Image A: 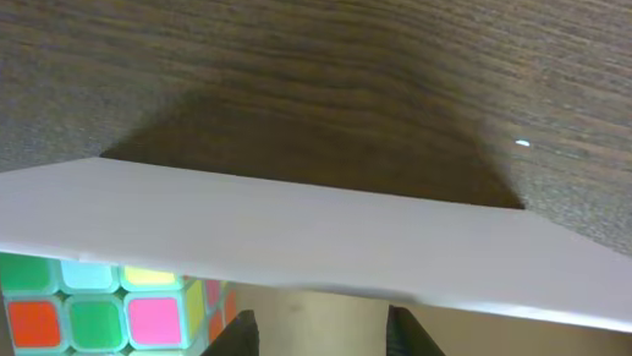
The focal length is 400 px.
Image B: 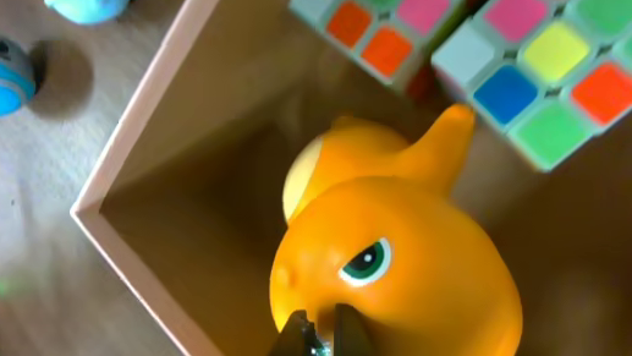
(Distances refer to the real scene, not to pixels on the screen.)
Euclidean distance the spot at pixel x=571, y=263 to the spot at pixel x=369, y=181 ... 132 mm
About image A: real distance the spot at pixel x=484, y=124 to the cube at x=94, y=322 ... 156 mm
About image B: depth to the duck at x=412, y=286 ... 90 mm
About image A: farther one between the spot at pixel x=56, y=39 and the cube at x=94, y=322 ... the spot at pixel x=56, y=39
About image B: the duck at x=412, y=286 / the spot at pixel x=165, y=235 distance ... 126 mm
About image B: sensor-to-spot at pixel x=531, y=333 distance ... 188 mm
